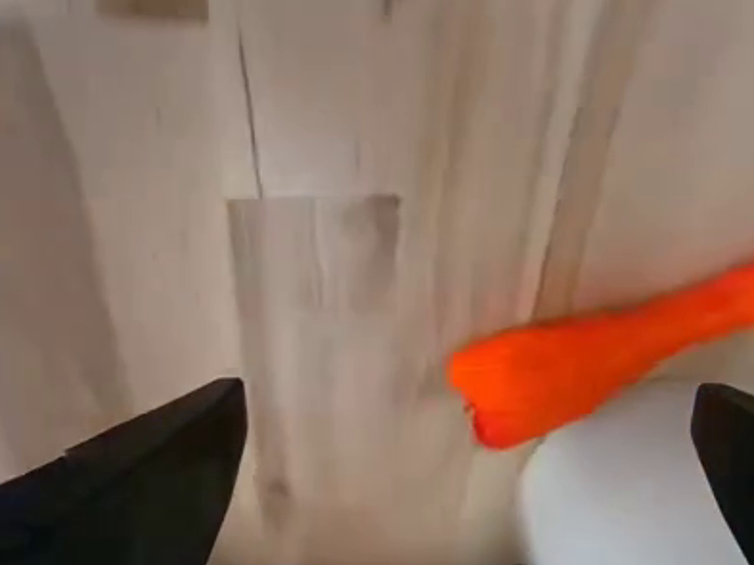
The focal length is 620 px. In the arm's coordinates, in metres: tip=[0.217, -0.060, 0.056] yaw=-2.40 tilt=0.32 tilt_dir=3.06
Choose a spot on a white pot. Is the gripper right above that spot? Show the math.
White pot: at (634, 527)
Going straight down, the gripper lands at: (407, 234)
Offset right in the picture ≈ 0.059 m
Offset up in the picture ≈ -0.084 m
Picture right, in the arm's axes = (cos(yaw), sin(yaw)) = (cos(-2.40), sin(-2.40)) = (-0.737, -0.675)
Picture up, in the arm's axes = (-sin(yaw), cos(yaw)) = (0.675, -0.737)
Move = offset right × picture right + offset up × picture up = 0.059 × (-0.737, -0.675) + (-0.084) × (0.675, -0.737) = (-0.100, 0.022) m
New position = tip + move = (0.217, -0.060) + (-0.100, 0.022) = (0.117, -0.038) m
Distance to move = √((-0.100)² + 0.022²) = 0.102 m
Lined up (within 0.02 m)? 0.102 ≥ 0.02, so no
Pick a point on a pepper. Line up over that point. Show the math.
Pepper: at (651, 338)
Going straight down, the gripper lands at: (407, 234)
Offset right in the picture ≈ 0.077 m
Offset up in the picture ≈ -0.042 m
Picture right, in the arm's axes = (cos(yaw), sin(yaw)) = (cos(-2.40), sin(-2.40)) = (-0.737, -0.675)
Picture up, in the arm's axes = (-sin(yaw), cos(yaw)) = (0.675, -0.737)
Move = offset right × picture right + offset up × picture up = 0.077 × (-0.737, -0.675) + (-0.042) × (0.675, -0.737) = (-0.085, -0.021) m
New position = tip + move = (0.217, -0.060) + (-0.085, -0.021) = (0.132, -0.081) m
Distance to move = √((-0.085)² + (-0.021)²) = 0.088 m
Already lined up (within 0.02 m)? 0.088 ≥ 0.02, so no
